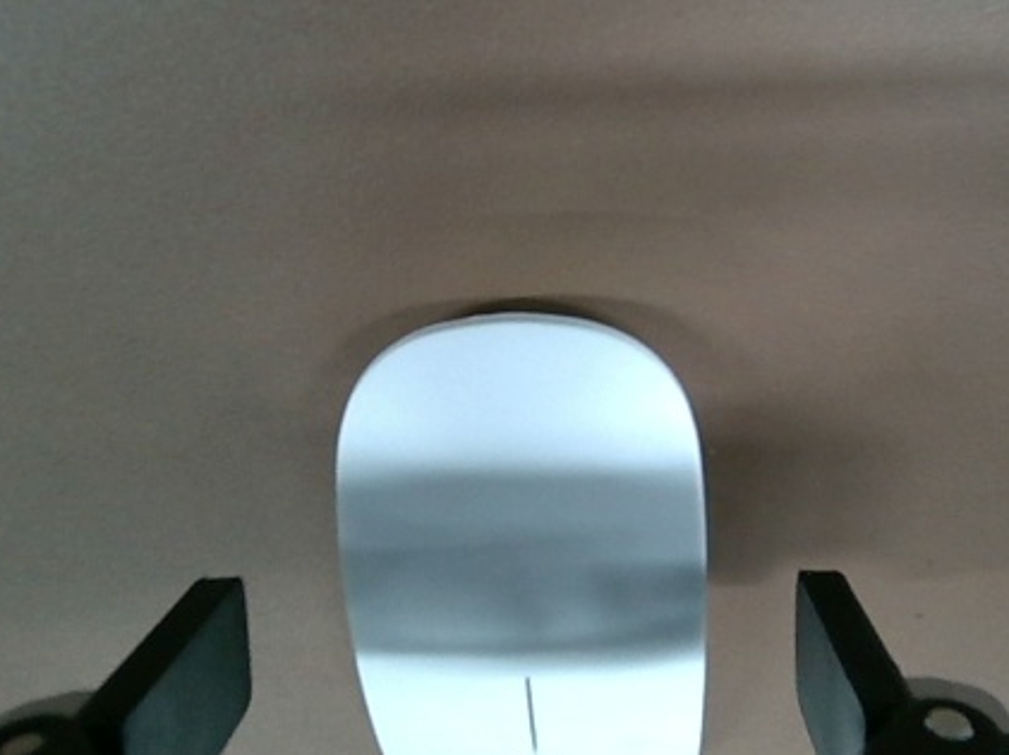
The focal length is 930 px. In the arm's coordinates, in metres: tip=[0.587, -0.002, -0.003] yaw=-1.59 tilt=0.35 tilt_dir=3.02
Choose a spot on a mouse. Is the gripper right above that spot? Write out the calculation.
Mouse: at (523, 554)
Spot straight below the gripper: (526, 591)
Gap right in the picture ≈ 0.001 m
Gap up in the picture ≈ 0.016 m
Picture right, in the arm's axes = (cos(yaw), sin(yaw)) = (cos(-1.59), sin(-1.59)) = (-0.019, -1.000)
Picture up, in the arm's axes = (-sin(yaw), cos(yaw)) = (1.000, -0.019)
Move = gap right × picture right + gap up × picture up = 0.001 × (-0.019, -1.000) + 0.016 × (1.000, -0.019) = (0.016, -0.001) m
Goal = tip + move = (0.587, -0.002) + (0.016, -0.001) = (0.603, -0.003) m
Distance to move = √(0.016² + (-0.001)²) = 0.016 m
Lined up (within 0.02 m)? 0.016 < 0.02, so yes
